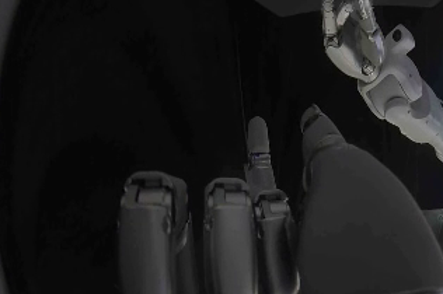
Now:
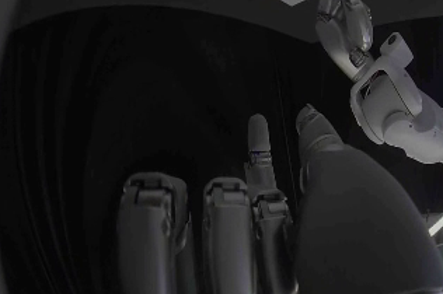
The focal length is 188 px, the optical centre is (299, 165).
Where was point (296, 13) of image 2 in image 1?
out of view
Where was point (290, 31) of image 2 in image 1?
out of view
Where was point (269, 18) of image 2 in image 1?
out of view
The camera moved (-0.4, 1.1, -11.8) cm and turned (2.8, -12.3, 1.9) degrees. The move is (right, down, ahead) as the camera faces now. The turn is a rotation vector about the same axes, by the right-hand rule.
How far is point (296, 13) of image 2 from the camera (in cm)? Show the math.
Same point in image 1: out of view, so can't triangulate
Depth ≈ 46.9 cm
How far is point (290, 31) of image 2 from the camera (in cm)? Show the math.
Same point in image 1: out of view, so can't triangulate
Depth ≈ 60.6 cm
